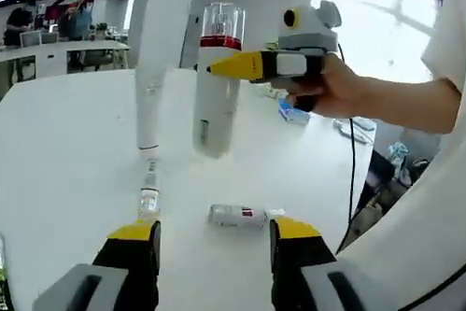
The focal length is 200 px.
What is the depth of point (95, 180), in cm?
29.1
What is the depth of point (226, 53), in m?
0.184
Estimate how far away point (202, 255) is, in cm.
22.2
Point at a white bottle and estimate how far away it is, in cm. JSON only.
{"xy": [217, 92], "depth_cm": 19.3}
